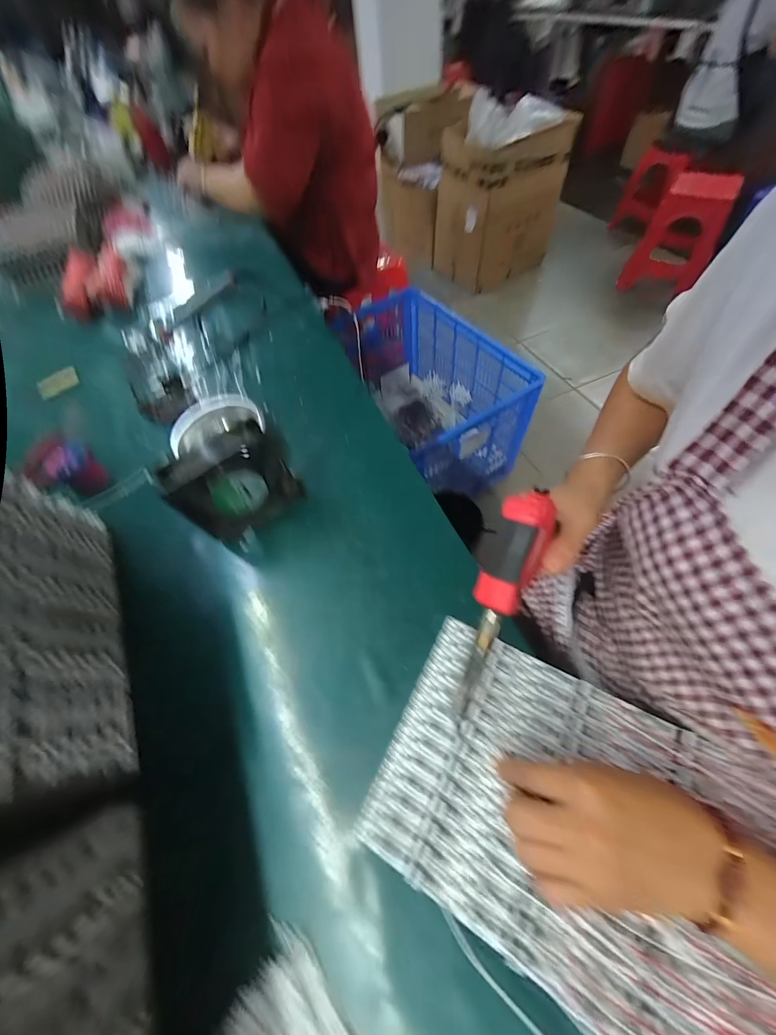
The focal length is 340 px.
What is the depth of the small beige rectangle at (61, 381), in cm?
61.5
